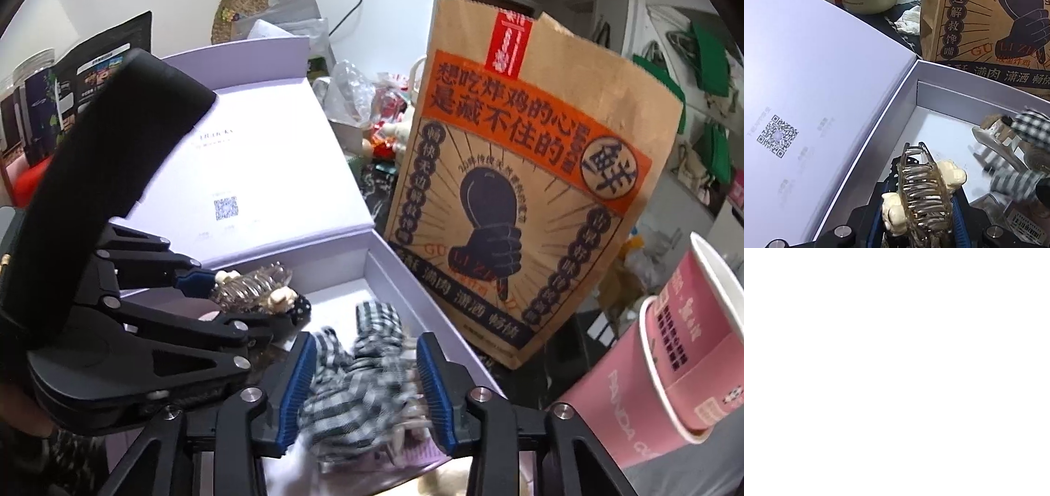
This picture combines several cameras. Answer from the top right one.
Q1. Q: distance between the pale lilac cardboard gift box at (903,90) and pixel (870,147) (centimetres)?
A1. 5.1 centimetres

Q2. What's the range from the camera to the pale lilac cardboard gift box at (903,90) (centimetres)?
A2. 16.2 centimetres

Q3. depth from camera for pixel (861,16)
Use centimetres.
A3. 32.7 centimetres

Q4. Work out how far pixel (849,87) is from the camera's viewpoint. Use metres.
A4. 0.139 metres

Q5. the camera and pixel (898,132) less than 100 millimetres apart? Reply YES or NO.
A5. NO

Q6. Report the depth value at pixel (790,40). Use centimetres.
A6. 13.6 centimetres

